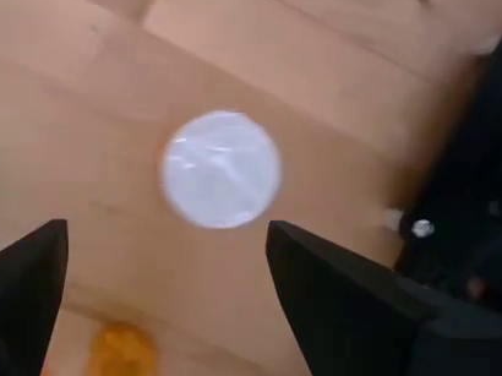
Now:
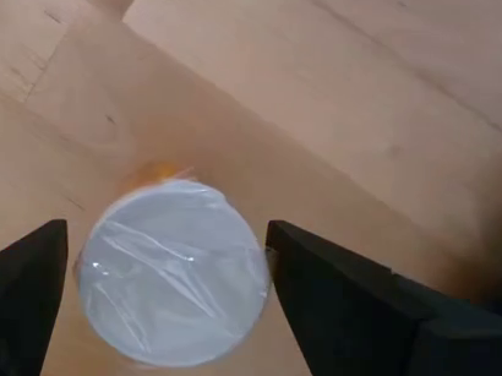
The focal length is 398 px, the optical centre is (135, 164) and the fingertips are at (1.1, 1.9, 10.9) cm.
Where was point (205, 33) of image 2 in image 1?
[203, 29]
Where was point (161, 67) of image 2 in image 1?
[176, 57]
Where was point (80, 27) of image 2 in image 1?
[113, 34]
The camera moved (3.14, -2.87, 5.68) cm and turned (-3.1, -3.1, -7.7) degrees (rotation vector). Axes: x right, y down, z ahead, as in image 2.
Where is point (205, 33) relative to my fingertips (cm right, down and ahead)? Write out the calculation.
Same point in image 1: (203, 29)
Lens distortion: small
Corrected for the turn = (203, 29) rotated by (3.1, 3.1, 7.7) degrees = (247, 15)
Disparity in x = 247 − 205 = 42 px
Pixels from centre = 247 − 135 = 112 px
Depth = (focal length × move right − pixels from centre × move ahead) / disparity = (398 × 3.14 − 112 × 5.68) / 42 = (1249.72 − 636.16) / 42 = 613.56 / 42 = 14.6 cm
Right of the camera = (x − centre x) × depth / focal length = (205 − 135) × 14.6 / 398 = 2.6 cm
Down from the camera = (y − centre y) × depth / focal length = (33 − 164) × 14.6 / 398 = -4.8 cm
Offset = (right, down, depth) − fingertips = (2.6, -4.8, 14.6) − (1.1, 1.9, 10.9) = (1.5, -6.7, 3.7) cm
Is that point where the fingertips would close? no
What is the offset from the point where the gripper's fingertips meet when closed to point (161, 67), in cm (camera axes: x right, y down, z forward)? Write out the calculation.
Same point in image 1: (176, 57)
Lens distortion: small
Corrected for the turn = (176, 57) rotated by (3.1, 3.1, 7.7) degrees = (215, 41)
Disparity in x = 215 − 161 = 54 px
Pixels from centre = 215 − 135 = 80 px
Depth = (focal length × move right − pixels from centre × move ahead) / disparity = (398 × 3.14 − 80 × 5.68) / 54 = (1249.72 − 454.4) / 54 = 795.32 / 54 = 14.7 cm
Right of the camera = (x − centre x) × depth / focal length = (161 − 135) × 14.7 / 398 = 1.0 cm
Down from the camera = (y − centre y) × depth / focal length = (67 − 164) × 14.7 / 398 = -3.6 cm
Offset = (right, down, depth) − fingertips = (1.0, -3.6, 14.7) − (1.1, 1.9, 10.9) = (-0.1, -5.5, 3.8) cm
Is that point where the fingertips would close? no
